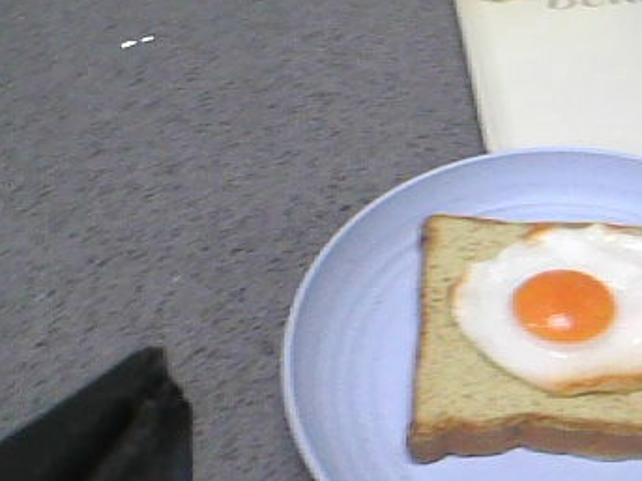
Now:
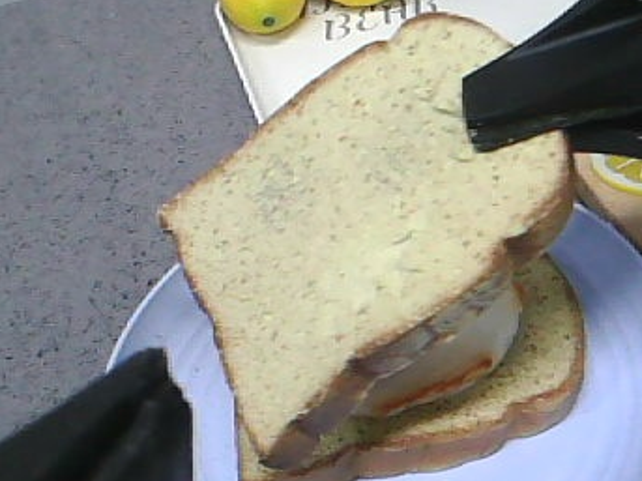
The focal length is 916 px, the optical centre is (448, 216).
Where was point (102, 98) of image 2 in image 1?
[325, 20]
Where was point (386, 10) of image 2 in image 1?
out of view
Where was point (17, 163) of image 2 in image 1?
[239, 65]
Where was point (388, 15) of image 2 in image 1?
out of view
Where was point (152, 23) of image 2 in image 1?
out of view
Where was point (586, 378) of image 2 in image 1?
out of view
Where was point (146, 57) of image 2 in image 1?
out of view
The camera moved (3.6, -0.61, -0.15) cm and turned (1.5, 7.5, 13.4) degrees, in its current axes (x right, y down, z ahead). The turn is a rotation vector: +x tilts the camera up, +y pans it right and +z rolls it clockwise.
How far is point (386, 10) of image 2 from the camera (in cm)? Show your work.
In image 1: out of view, so can't triangulate
Depth by eye: about 61.1 cm
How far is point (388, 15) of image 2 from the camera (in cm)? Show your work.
In image 1: out of view, so can't triangulate
Depth by eye: about 60.5 cm
